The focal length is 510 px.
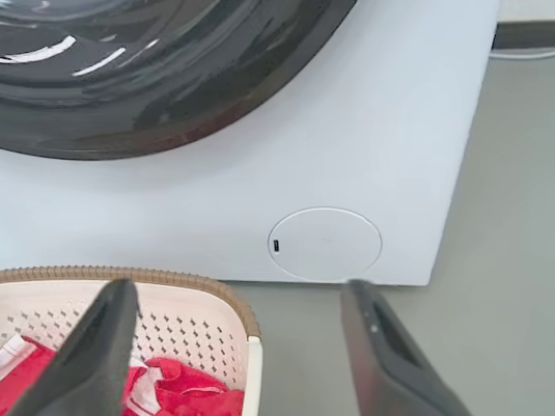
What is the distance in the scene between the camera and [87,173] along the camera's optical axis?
17.22 inches

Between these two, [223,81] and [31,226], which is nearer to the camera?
[223,81]

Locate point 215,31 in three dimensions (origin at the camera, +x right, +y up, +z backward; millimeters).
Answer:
(-39, 108, -321)

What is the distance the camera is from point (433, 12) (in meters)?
0.33

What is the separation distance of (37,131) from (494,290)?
0.42 metres

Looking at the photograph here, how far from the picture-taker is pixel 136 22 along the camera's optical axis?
326mm

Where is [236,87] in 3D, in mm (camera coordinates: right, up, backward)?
(-28, 79, -346)

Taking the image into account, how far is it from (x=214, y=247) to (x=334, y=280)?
119mm

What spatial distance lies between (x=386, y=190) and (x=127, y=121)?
0.675ft

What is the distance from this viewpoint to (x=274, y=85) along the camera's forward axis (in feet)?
1.14

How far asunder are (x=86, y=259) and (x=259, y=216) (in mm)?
202

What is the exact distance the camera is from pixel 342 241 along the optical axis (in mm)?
456

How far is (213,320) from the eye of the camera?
1.209 ft

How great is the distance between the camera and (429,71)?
1.151 feet

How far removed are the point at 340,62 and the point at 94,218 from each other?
10.53 inches

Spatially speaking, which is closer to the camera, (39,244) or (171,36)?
(171,36)

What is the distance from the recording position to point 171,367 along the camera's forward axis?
415 millimetres

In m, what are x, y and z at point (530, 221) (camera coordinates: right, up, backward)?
(0.257, -0.015, -0.543)

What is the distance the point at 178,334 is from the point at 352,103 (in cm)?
22.3

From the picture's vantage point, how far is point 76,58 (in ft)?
1.13
